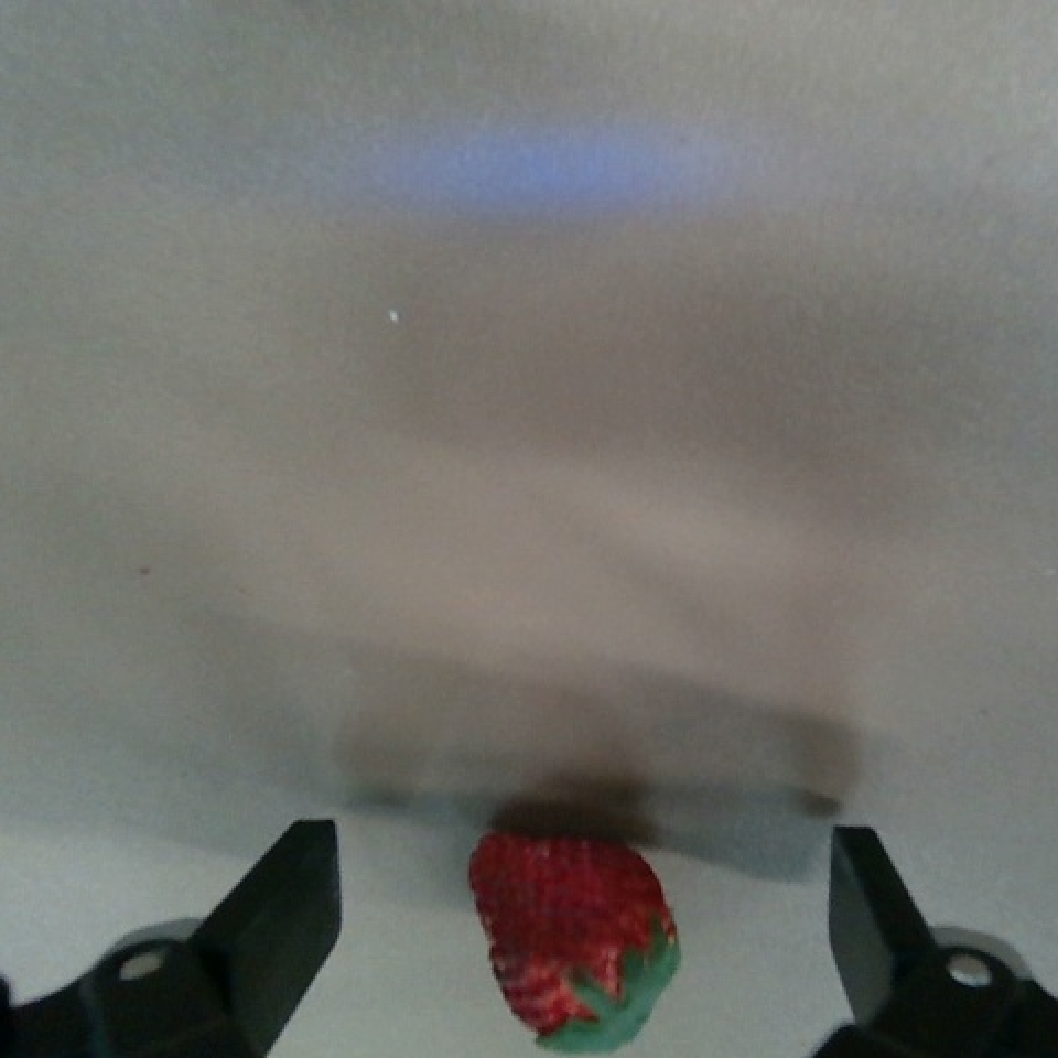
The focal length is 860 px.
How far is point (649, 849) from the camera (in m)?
0.155
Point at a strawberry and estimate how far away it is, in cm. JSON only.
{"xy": [578, 920], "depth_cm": 13.1}
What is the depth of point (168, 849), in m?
0.157
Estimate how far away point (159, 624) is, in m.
0.134
